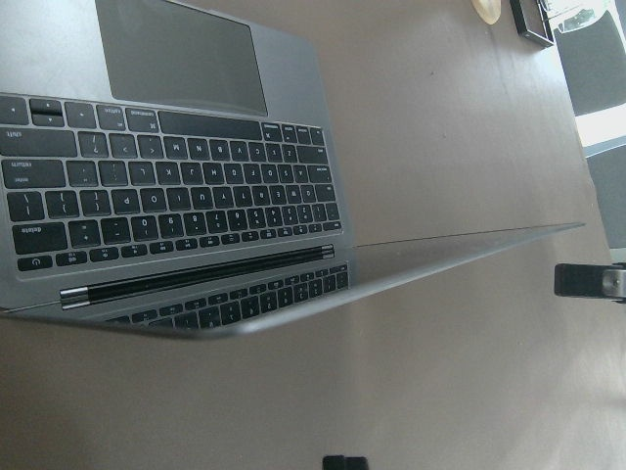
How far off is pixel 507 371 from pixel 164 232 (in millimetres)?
554

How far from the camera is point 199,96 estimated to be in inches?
13.86

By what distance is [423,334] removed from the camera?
0.525 metres

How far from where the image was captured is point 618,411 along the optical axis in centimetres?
101.7

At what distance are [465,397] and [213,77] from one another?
468 millimetres

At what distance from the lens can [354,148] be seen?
1.633 feet

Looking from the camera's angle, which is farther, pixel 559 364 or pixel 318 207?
pixel 559 364

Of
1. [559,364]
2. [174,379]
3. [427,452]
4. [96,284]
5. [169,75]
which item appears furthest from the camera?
[559,364]

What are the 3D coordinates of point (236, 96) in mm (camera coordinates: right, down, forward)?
(-64, -117, 379)

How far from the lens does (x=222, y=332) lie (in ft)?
0.320

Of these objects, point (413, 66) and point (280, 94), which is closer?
point (280, 94)

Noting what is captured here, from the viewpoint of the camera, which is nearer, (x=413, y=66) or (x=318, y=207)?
(x=318, y=207)

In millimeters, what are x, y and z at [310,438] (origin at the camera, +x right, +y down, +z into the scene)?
(-2, 168, 380)

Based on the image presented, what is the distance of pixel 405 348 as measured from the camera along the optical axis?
19.54 inches

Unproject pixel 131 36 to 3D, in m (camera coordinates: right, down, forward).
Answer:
(-0.128, -0.142, 0.321)

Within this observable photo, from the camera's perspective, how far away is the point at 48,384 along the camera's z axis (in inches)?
10.03

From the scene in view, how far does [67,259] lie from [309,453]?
0.800 ft

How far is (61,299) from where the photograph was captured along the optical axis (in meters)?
0.260

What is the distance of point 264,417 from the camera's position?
0.352 meters

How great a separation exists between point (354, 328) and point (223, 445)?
6.69 inches

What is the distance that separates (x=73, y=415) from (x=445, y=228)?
1.582 ft

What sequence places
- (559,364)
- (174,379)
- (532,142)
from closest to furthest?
(174,379)
(559,364)
(532,142)

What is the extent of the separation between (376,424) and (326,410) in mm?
71
